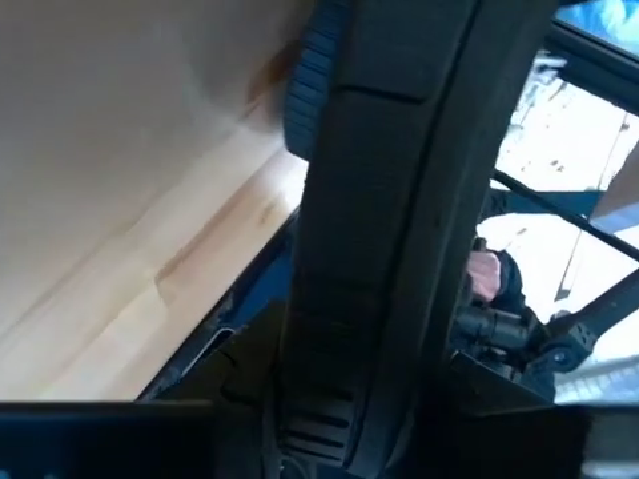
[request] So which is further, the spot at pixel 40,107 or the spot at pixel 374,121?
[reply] spot at pixel 40,107
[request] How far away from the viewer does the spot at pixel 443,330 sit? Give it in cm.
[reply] 6.5
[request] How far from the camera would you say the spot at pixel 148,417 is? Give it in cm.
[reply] 3.3
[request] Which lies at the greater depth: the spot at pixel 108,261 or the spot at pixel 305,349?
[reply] spot at pixel 108,261
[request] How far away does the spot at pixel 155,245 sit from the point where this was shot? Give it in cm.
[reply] 14.8
